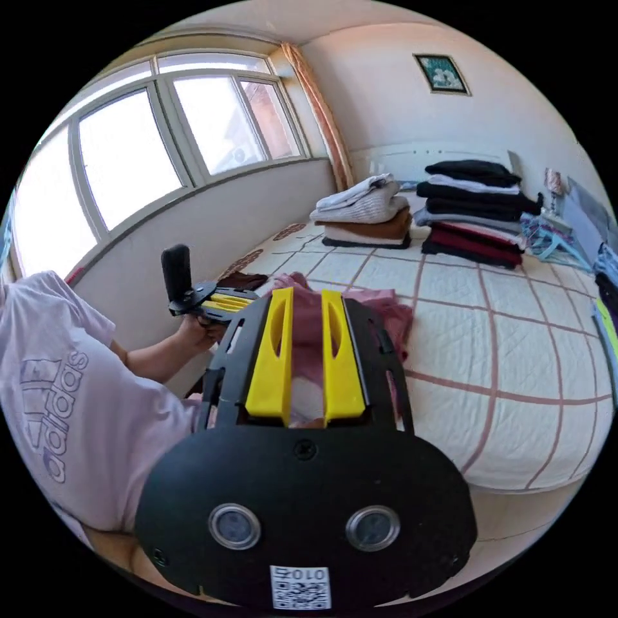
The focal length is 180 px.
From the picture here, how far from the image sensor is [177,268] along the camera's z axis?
226 mm

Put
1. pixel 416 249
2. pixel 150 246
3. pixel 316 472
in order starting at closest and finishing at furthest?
pixel 316 472 < pixel 416 249 < pixel 150 246

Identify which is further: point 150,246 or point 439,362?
point 150,246

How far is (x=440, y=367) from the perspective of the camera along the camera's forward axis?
257 mm

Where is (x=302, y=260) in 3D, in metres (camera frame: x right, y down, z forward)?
(-0.018, -0.237, 0.760)

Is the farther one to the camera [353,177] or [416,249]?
[353,177]

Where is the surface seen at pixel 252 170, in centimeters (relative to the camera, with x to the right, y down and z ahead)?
(-40.3, -106.8, 105.7)

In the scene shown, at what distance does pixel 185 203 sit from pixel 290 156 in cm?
135.7

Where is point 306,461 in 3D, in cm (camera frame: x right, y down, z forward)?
(0.0, 4.2, 4.2)

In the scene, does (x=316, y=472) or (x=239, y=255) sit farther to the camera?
(x=239, y=255)

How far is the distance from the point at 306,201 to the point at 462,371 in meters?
1.736

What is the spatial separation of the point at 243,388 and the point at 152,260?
1.157m

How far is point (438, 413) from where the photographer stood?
0.213 metres

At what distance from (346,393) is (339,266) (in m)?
0.603

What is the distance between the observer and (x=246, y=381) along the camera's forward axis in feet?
0.224

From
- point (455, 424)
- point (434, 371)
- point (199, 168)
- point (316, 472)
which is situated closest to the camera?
point (316, 472)

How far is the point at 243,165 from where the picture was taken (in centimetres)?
118.2

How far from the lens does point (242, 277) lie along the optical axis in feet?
2.703

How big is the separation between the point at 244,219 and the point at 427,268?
1.172 metres

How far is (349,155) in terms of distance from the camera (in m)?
1.614

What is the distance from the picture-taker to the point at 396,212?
1.820 ft

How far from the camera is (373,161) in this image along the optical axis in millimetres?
1544

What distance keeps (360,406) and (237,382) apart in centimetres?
4.9
